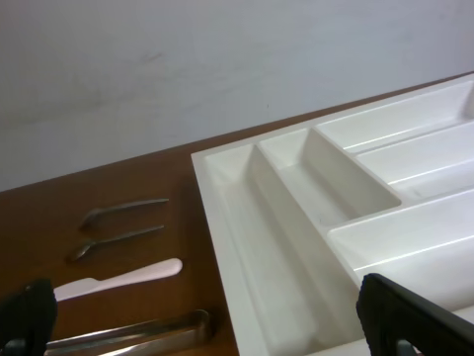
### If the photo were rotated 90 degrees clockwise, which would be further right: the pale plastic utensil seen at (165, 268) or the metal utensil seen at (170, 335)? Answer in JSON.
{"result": "the pale plastic utensil"}

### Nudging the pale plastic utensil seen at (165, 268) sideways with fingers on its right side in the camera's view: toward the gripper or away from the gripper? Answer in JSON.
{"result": "away from the gripper"}

